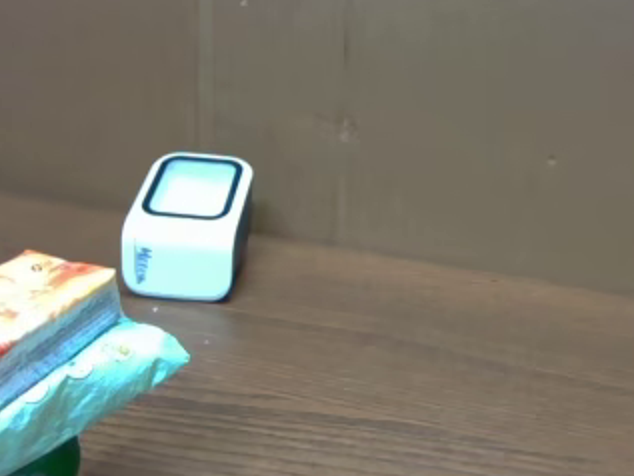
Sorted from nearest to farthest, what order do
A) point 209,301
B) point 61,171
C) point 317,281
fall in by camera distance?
point 209,301, point 317,281, point 61,171

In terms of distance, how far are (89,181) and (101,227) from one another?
7.9cm

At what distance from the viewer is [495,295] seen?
1.852ft

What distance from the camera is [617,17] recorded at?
50.7 centimetres

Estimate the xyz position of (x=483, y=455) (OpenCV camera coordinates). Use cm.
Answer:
(9.8, 12.8, 36.9)

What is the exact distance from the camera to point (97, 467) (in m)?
0.35

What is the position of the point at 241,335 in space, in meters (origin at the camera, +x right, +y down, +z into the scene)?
(-0.055, 0.073, 0.486)

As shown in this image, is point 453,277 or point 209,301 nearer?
point 209,301

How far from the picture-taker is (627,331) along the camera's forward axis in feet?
1.68

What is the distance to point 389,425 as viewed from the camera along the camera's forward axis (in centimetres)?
39.3

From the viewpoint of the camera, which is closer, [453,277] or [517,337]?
[517,337]

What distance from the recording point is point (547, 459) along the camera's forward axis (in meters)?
0.37

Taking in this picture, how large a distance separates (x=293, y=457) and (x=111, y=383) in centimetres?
14.1

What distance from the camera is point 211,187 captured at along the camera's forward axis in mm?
557

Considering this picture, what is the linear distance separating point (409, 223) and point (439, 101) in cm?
11.8

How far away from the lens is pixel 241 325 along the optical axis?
49.9 cm

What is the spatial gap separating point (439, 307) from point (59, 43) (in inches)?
18.02

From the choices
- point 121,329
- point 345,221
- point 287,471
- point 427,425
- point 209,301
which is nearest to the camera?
point 121,329

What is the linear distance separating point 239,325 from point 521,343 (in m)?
0.22

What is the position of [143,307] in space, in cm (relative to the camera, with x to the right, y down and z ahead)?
(-13.5, 5.5, 52.0)

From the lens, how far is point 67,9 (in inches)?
26.03

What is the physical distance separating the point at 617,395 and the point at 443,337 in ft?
0.43

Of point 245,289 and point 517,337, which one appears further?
point 245,289
